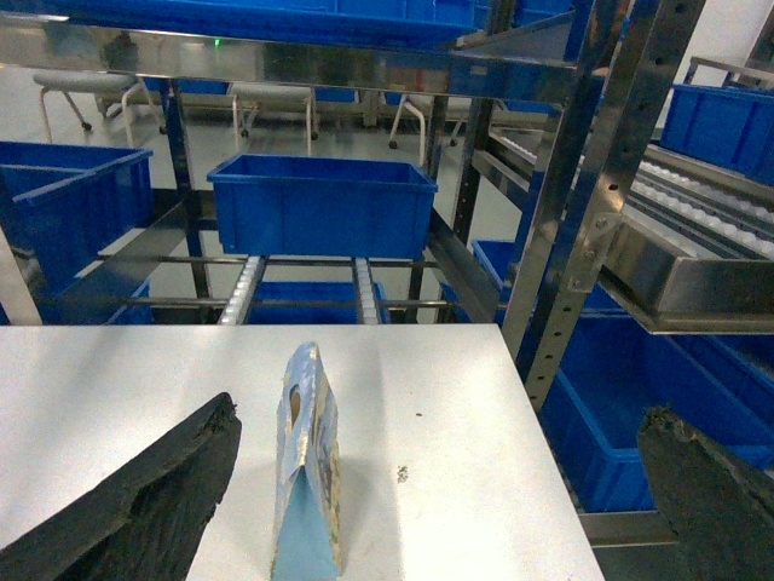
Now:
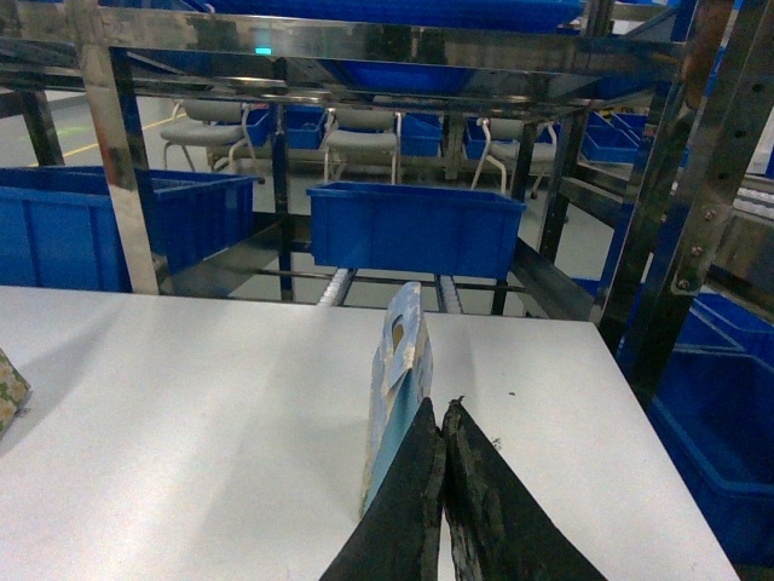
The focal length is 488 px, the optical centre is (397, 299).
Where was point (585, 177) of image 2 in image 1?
[496, 151]
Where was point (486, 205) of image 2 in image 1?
[398, 187]
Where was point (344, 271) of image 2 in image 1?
[255, 260]
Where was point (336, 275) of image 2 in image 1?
[248, 265]
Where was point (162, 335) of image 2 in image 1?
[50, 377]
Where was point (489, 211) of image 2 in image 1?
[401, 193]
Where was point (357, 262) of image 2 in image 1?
[268, 248]
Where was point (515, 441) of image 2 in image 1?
[421, 467]
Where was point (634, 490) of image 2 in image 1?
[526, 511]
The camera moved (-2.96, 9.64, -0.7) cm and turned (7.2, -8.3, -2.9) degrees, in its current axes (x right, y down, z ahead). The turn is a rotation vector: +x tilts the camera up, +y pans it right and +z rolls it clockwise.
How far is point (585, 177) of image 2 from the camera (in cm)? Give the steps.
Same point in image 1: (496, 151)
Lens distortion: small
Corrected for the turn = (496, 151) rotated by (-7.2, 8.3, 2.9) degrees = (574, 218)
Disparity in y = 218 − 177 = 41 px
Pixels from centre = 218 − 299 = -81 px
Depth = (focal length × move down − pixels from centre × move ahead) ÷ disparity = (488 × 9.64 − (-81) × (-0.7)) ÷ 41 = (4704.32 − 56.7) ÷ 41 = 4647.62 ÷ 41 = 113.4 cm
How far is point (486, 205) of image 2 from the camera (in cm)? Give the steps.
Same point in image 1: (398, 187)
Lens distortion: small
Corrected for the turn = (398, 187) rotated by (-7.2, 8.3, 2.9) degrees = (473, 251)
Disparity in y = 251 − 205 = 46 px
Pixels from centre = 251 − 299 = -48 px
Depth = (focal length × move down − pixels from centre × move ahead) ÷ disparity = (488 × 9.64 − (-48) × (-0.7)) ÷ 46 = (4704.32 − 33.6) ÷ 46 = 4670.72 ÷ 46 = 101.5 cm
